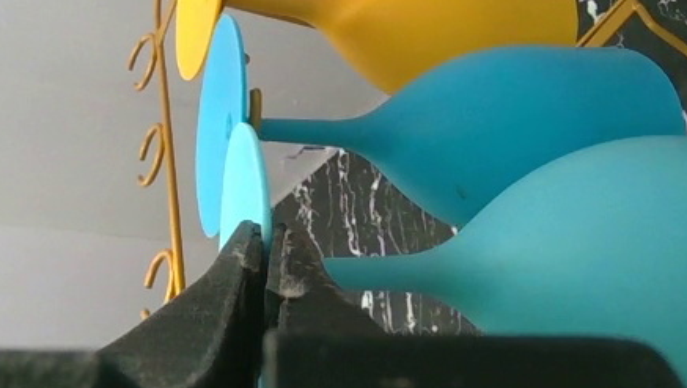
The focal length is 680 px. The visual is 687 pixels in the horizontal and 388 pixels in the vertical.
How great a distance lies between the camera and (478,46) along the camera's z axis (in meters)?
0.29

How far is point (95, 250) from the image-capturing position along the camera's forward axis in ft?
3.49

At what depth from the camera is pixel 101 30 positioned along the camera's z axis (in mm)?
643

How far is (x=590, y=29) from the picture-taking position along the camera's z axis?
1.744 ft

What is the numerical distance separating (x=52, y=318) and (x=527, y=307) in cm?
96.0

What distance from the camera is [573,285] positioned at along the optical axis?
0.17 meters

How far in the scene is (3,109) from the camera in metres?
0.75

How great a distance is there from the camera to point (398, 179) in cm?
25.6

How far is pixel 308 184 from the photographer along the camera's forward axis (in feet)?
3.03

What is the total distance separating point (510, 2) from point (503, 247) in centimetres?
16.0

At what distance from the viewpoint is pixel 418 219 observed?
70.2 cm

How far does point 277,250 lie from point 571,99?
0.16m

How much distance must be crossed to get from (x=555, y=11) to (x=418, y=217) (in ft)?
1.34

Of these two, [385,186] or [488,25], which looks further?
[385,186]

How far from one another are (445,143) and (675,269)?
95 millimetres

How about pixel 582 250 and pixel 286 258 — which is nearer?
pixel 286 258

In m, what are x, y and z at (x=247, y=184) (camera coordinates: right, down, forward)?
(-0.024, -0.002, 0.168)

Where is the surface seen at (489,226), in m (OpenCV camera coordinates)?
(0.038, 0.008, 0.184)

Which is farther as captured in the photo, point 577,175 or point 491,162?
point 491,162

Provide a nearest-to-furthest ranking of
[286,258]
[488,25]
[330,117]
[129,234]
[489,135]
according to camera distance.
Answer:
[286,258] → [489,135] → [488,25] → [330,117] → [129,234]

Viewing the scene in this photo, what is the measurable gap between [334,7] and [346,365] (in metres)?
0.28

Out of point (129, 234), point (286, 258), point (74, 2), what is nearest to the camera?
point (286, 258)

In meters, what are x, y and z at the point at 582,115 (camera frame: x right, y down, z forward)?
(0.084, -0.028, 0.245)
